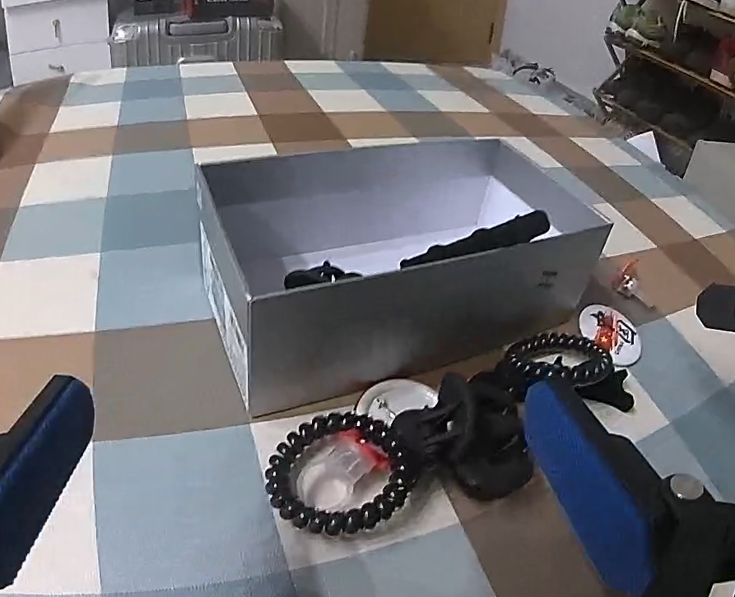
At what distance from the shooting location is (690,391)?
242 mm

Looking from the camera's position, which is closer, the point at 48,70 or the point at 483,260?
the point at 483,260

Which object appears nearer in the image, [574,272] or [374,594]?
[374,594]

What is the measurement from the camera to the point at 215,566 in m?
0.15

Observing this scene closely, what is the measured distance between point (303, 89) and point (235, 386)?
1.276 feet

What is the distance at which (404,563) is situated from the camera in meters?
0.16

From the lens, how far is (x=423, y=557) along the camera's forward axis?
0.17 m

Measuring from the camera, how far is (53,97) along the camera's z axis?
416mm

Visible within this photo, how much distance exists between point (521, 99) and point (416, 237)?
39.0 centimetres

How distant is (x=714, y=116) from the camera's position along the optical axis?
128.5 cm

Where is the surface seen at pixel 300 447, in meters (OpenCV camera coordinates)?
(-0.024, 0.057, 0.185)

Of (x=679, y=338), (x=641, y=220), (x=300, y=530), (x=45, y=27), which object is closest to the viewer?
(x=300, y=530)

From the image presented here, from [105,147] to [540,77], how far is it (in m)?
1.96

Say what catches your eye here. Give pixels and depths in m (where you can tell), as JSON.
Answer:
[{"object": "grey box", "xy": [413, 319], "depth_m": 0.200}, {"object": "checked tablecloth", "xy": [77, 270], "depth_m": 0.244}, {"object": "black coil hair tie", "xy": [337, 474]}, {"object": "white round badge", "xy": [389, 401], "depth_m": 0.213}]

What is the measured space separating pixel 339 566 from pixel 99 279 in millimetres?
189

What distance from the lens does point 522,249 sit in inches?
8.09

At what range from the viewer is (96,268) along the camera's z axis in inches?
9.78

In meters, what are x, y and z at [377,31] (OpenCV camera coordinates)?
(0.066, -1.143, 1.974)
